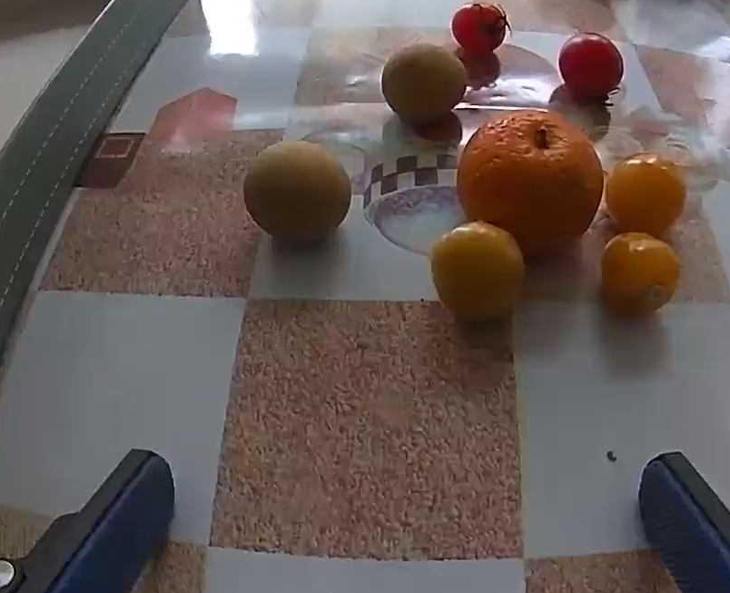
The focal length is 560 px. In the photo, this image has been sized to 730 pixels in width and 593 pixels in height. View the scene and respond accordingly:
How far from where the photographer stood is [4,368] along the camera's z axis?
0.427 feet

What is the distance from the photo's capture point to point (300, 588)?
0.331 feet

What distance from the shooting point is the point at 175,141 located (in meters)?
0.17

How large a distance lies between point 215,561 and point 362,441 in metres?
0.04

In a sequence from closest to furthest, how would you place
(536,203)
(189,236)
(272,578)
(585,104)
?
1. (272,578)
2. (536,203)
3. (189,236)
4. (585,104)

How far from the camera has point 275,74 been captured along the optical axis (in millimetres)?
190

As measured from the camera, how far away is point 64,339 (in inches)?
5.31

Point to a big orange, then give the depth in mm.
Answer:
(531,182), 122 mm

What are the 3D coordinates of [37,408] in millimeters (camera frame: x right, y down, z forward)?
(-84, 28, 124)

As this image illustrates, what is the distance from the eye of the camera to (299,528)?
0.354ft

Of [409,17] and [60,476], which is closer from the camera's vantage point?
[60,476]

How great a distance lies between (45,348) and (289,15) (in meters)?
0.16

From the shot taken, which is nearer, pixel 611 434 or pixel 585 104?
pixel 611 434

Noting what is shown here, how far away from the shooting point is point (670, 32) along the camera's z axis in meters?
0.20

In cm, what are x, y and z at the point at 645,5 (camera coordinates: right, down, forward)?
(13.2, -14.0, 21.7)

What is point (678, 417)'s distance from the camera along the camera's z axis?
0.11 metres

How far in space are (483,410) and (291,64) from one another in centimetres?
14.3

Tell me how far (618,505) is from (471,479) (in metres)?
0.03
